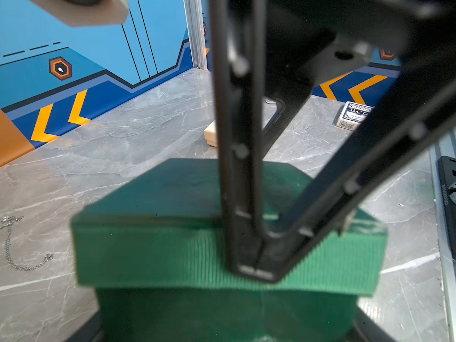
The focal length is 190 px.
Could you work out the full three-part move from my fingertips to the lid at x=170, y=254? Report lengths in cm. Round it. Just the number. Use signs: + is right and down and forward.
(-2, -4, -3)

